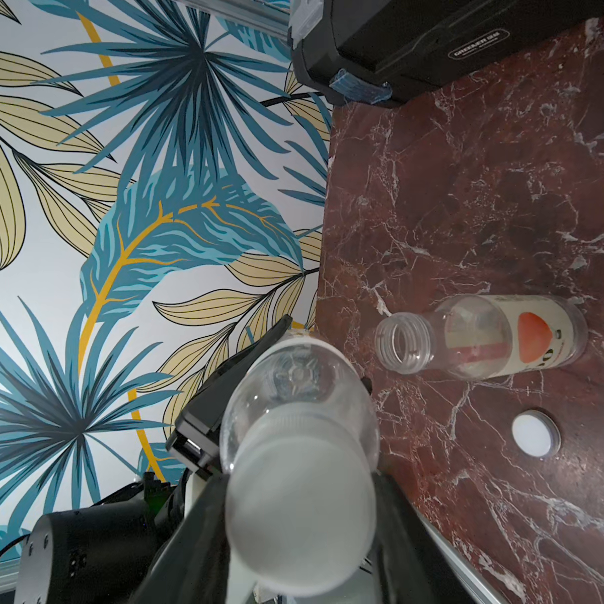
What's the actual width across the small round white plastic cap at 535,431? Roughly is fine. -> 40 mm
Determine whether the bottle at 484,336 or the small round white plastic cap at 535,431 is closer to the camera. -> The bottle
